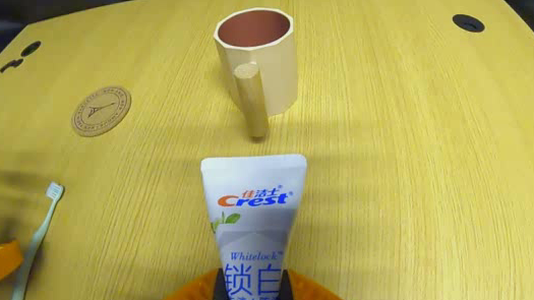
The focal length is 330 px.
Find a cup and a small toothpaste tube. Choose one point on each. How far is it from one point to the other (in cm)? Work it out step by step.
Cup: pixel (254, 32), depth ≈ 34.6 cm
Small toothpaste tube: pixel (254, 225), depth ≈ 13.3 cm
Gap across the image ≈ 16.7 cm
Depth gap = 34.6 - 13.3 = 21.3 cm
Straight-line distance = √(gap across the image² + depth gap²) = √(16.7² + 21.3²) = 27.1 cm
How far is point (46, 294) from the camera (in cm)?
24.9
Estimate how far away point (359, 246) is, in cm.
24.8
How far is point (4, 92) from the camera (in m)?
0.498
